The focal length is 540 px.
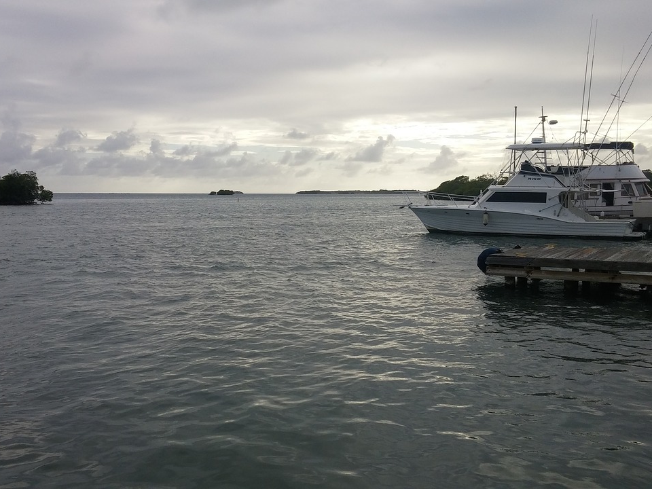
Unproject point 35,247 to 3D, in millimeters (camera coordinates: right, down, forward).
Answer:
(-17298, 187, 31049)

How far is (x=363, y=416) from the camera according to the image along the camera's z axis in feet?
24.7

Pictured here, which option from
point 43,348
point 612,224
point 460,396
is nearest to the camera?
point 460,396

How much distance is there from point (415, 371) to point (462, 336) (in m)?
2.89

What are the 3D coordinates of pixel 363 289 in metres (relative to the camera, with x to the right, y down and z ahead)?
(1.19, 1.46, 17.65)

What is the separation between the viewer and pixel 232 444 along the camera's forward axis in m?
6.64

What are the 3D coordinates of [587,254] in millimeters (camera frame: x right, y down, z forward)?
(7828, 299, 16996)

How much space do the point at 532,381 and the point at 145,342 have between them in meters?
7.36

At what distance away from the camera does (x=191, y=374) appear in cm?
911

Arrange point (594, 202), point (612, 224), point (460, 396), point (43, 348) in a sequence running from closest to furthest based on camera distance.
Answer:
point (460, 396) → point (43, 348) → point (612, 224) → point (594, 202)

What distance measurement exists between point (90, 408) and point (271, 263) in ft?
55.0

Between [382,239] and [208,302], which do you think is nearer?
[208,302]

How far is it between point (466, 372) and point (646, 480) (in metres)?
3.54

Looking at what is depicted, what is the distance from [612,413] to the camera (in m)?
7.84

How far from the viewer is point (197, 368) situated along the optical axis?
9421 mm

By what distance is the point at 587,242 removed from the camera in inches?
1338

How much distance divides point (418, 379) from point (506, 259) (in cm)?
878

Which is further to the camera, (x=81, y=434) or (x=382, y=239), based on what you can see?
(x=382, y=239)

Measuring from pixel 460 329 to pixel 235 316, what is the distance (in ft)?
17.8

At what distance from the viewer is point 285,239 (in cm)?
3873

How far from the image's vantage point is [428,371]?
949cm

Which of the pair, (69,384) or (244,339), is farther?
(244,339)

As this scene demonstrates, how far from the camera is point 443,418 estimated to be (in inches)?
298
